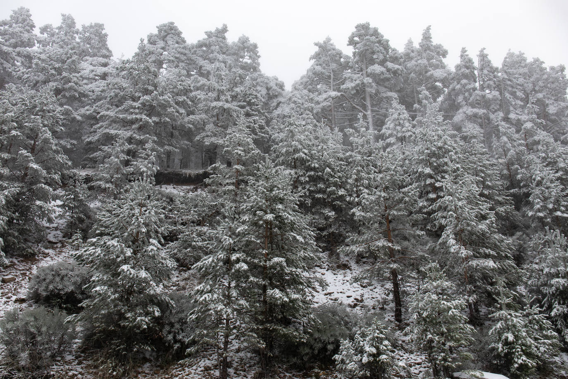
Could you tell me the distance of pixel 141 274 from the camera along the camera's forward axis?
9508 millimetres

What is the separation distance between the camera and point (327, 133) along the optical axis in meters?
23.8

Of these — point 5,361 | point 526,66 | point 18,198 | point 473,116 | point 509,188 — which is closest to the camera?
point 5,361

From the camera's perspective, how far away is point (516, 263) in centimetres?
1723

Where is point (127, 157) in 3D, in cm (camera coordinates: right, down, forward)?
(-1085, -226, 1928)

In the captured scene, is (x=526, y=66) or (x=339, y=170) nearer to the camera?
(x=339, y=170)

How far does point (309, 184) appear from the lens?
2022 cm

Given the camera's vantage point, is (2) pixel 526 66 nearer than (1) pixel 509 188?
No

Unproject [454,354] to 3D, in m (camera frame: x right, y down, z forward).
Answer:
(6.39, 6.19, 10.42)

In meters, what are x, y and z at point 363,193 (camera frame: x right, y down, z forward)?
(4.93, 0.22, 17.19)

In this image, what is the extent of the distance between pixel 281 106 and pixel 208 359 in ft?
87.0

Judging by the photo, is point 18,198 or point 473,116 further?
point 473,116

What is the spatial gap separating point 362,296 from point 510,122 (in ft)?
104

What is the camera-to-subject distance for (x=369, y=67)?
34656mm

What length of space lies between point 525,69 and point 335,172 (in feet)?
123

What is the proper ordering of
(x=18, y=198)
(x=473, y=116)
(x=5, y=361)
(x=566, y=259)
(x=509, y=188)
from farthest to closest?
(x=473, y=116) → (x=509, y=188) → (x=18, y=198) → (x=566, y=259) → (x=5, y=361)

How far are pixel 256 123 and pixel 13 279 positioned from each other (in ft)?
69.1

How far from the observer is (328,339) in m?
11.0

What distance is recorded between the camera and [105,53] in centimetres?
3847

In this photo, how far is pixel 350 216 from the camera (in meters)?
19.3

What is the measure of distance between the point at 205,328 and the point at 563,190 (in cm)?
2478

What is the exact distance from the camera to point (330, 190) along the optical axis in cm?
1917

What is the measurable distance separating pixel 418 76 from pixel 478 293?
1346 inches
